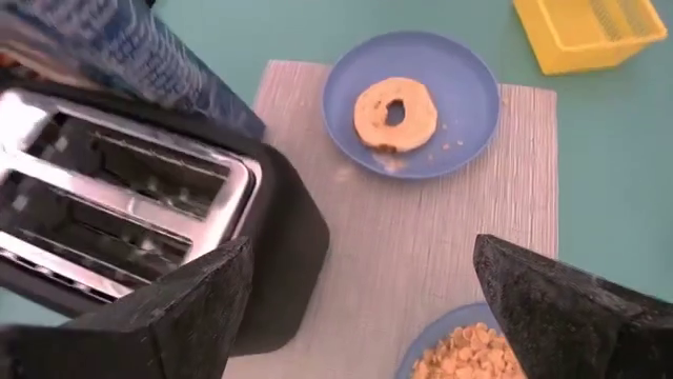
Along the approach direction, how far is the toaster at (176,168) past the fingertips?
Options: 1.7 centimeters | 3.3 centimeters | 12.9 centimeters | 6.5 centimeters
12.9 centimeters
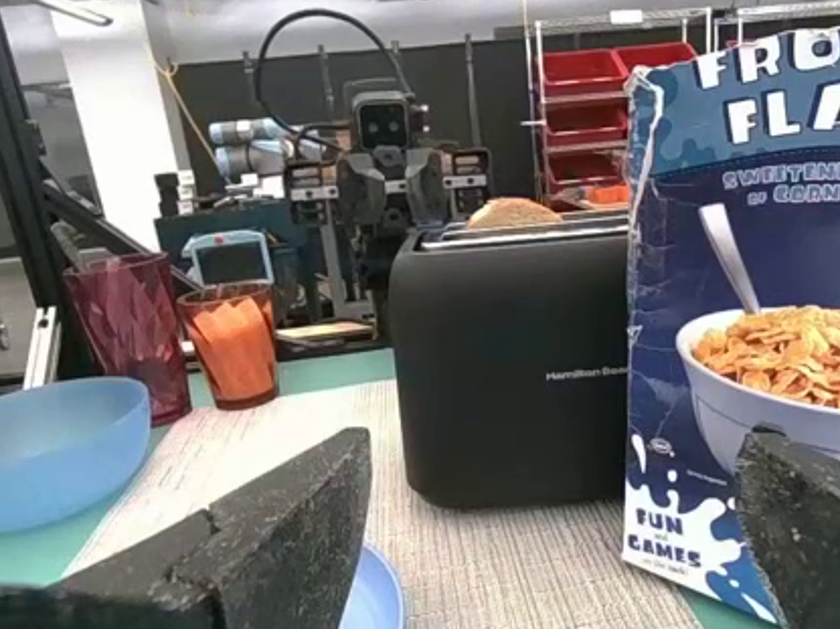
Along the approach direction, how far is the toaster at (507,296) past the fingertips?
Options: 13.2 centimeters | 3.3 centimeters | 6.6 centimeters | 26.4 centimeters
26.4 centimeters
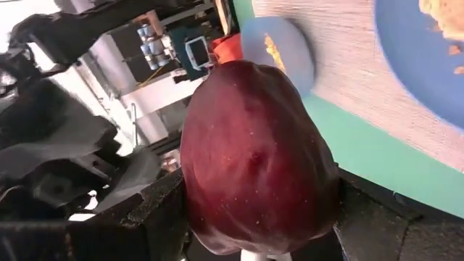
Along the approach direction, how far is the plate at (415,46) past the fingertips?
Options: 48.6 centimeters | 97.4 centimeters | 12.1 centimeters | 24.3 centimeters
12.1 centimeters
